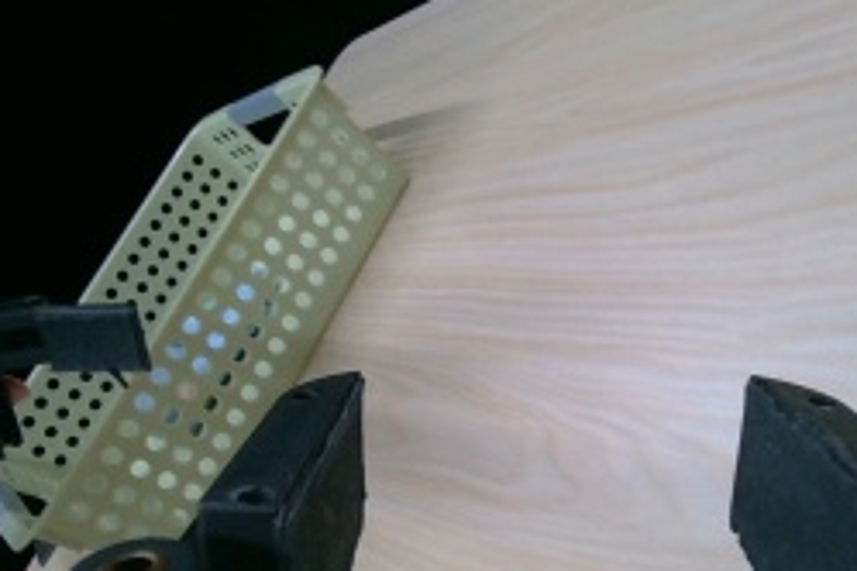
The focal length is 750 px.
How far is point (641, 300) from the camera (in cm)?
27.5
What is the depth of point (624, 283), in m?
0.286
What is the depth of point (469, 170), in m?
0.417
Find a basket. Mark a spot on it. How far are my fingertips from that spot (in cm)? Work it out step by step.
Where the fingertips would meet: at (536, 414), depth ≈ 11.2 cm
Basket: at (239, 256), depth ≈ 39.7 cm
Forward = object depth - fingertip depth = 39.7 - 11.2 = 28.5 cm
Right of the fingertips ≈ -13.5 cm
Down from the fingertips ≈ -6.8 cm
Distance = √(forward² + right² + down²) = √(28.5² + (-13.5)² + (-6.8)²) = 32.3 cm
